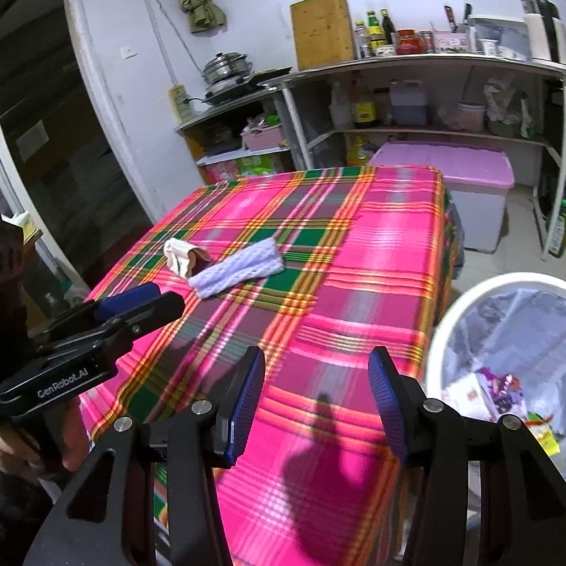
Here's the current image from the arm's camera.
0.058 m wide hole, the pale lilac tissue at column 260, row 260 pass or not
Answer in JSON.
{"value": true}
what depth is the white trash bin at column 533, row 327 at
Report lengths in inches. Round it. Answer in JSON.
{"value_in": 10}
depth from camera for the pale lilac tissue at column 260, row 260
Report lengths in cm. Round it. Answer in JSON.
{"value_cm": 30}
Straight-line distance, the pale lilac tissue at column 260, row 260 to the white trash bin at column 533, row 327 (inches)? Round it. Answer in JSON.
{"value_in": 13}
